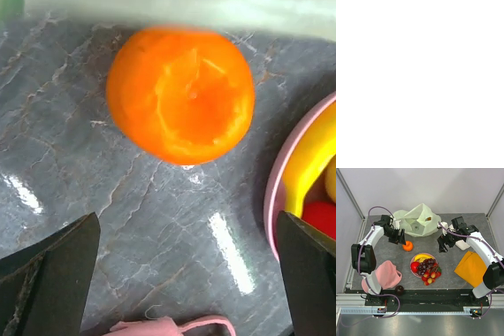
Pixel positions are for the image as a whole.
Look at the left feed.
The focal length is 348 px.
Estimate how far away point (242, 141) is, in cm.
27.9
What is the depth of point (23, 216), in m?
0.219
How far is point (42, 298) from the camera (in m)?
0.091
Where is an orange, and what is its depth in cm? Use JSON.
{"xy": [181, 92], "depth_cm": 18.1}
